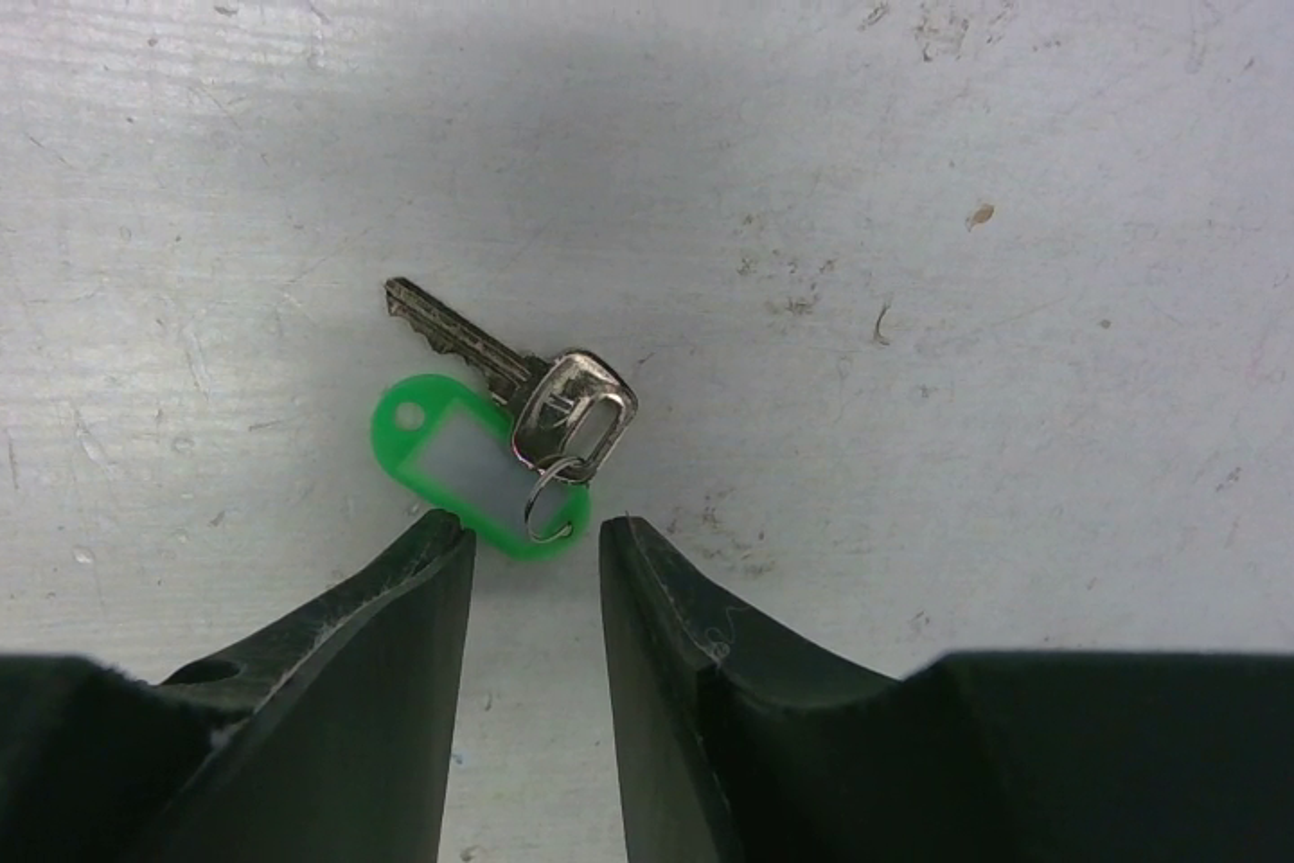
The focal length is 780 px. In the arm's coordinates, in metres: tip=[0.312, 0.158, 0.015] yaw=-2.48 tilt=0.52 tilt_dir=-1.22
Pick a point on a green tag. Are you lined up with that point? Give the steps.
Green tag: pixel (439, 427)
Spot straight below the gripper: (524, 502)
Offset right in the picture: about -0.016 m
Offset up in the picture: about 0.017 m
Picture right, in the arm's axes = (cos(yaw), sin(yaw)) = (cos(-2.48), sin(-2.48)) = (-0.789, -0.614)
Picture up, in the arm's axes = (-sin(yaw), cos(yaw)) = (0.614, -0.789)
Move = offset right * picture right + offset up * picture up = -0.016 * (-0.789, -0.614) + 0.017 * (0.614, -0.789) = (0.023, -0.004) m
New position = tip + move = (0.312, 0.158) + (0.023, -0.004) = (0.335, 0.154) m
Distance to move = sqrt(0.023^2 + (-0.004)^2) = 0.023 m
Lined up (within 0.02 m)? 0.023 >= 0.02, so no
